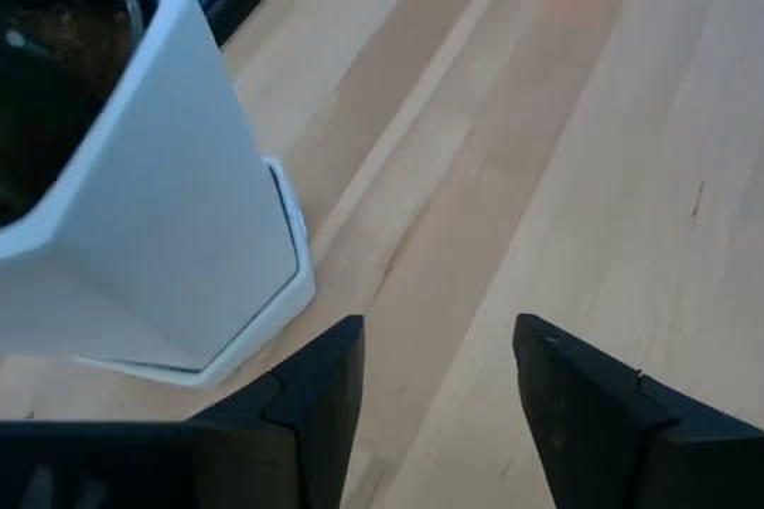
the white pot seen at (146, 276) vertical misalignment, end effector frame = 0.008 meters up
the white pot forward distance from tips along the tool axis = 0.021 meters
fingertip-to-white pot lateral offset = 0.081 meters left
